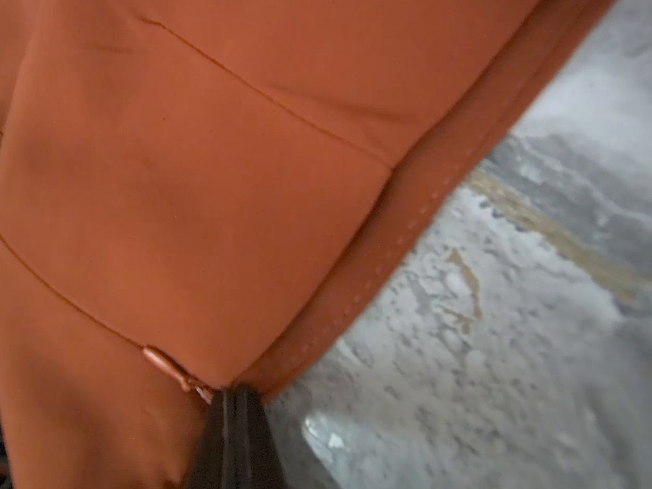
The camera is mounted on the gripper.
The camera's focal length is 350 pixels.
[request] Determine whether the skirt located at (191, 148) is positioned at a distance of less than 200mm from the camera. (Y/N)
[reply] Y
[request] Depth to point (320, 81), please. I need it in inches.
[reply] About 3.4in from the camera.
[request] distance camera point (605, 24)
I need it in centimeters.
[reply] That's 7.6cm.
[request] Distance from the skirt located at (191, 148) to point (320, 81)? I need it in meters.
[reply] Straight line: 0.041m.
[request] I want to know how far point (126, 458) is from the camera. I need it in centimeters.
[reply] It's 10.3cm away.
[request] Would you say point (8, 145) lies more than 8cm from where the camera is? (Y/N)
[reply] Y
